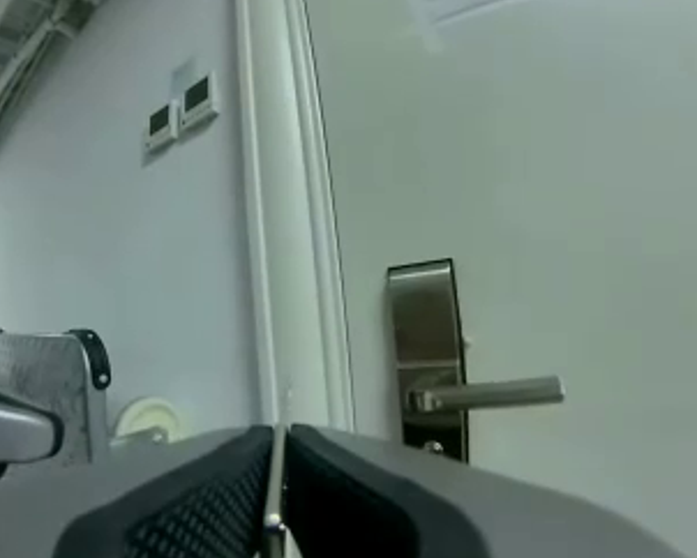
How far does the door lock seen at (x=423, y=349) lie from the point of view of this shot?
36.2 cm from the camera.
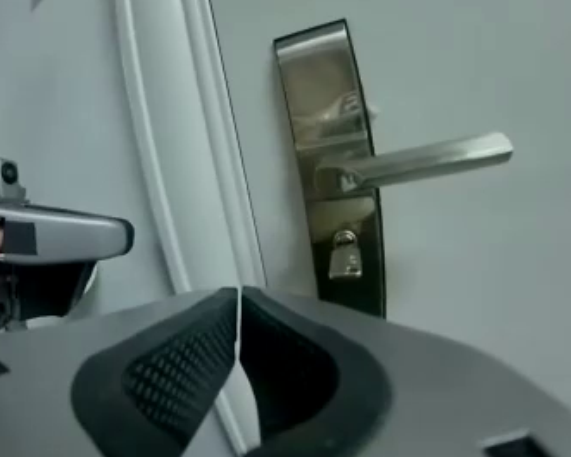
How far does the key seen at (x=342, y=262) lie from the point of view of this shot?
22.0 cm from the camera.
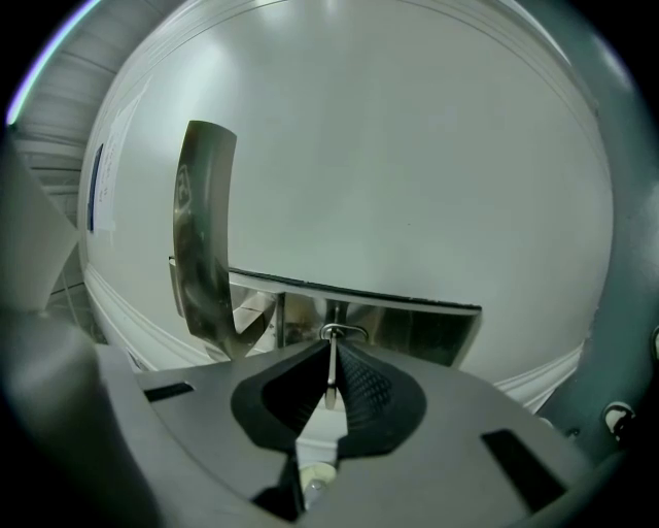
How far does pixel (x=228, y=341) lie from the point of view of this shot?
9.3 cm from the camera.
